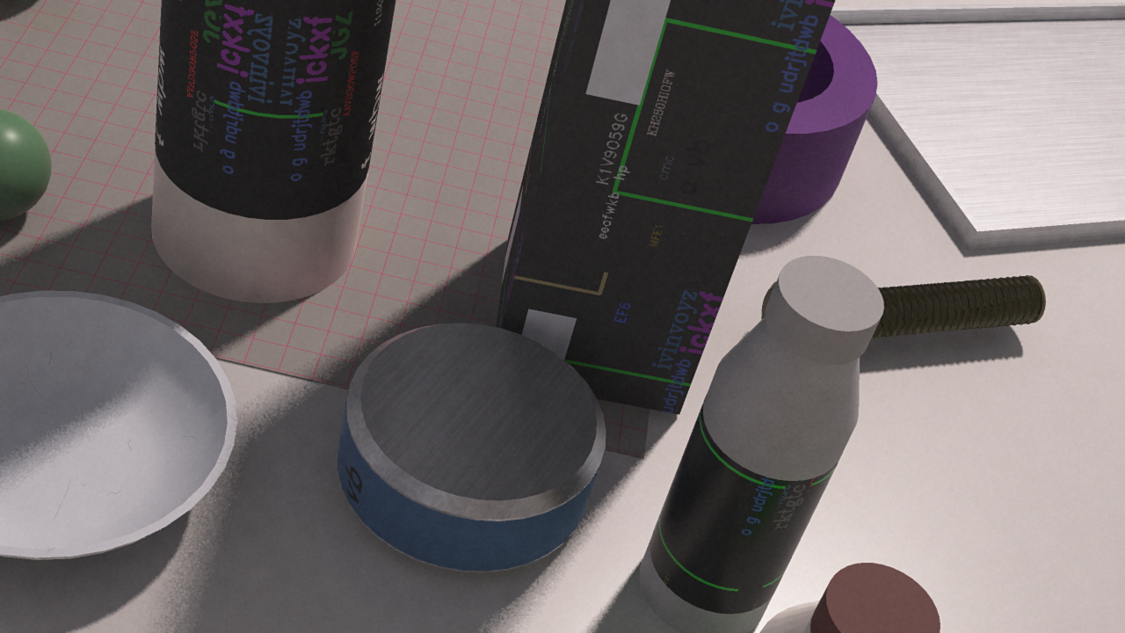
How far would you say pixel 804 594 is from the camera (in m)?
0.54

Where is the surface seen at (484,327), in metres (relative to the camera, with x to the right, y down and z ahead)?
(-0.026, 0.004, 0.550)

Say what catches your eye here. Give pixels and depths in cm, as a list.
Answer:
- bottle [762,451]: 46.0 cm

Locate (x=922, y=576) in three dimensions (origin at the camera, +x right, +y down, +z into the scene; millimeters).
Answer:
(124, 89, 558)

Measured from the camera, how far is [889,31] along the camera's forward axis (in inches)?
31.93

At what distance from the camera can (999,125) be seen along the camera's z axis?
76.9cm

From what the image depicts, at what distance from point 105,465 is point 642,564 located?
6.88 inches

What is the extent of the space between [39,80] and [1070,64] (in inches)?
19.66

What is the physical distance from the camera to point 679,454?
576 mm

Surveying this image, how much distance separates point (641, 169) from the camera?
0.51 metres

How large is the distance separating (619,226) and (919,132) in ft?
0.89

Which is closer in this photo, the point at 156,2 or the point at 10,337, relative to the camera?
the point at 10,337

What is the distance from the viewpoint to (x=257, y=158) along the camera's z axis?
21.27 inches

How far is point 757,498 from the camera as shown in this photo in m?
0.47

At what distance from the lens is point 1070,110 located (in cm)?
79.2

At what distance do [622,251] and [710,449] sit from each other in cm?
9.1

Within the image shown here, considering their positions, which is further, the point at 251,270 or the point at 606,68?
the point at 251,270

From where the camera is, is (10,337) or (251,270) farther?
(251,270)
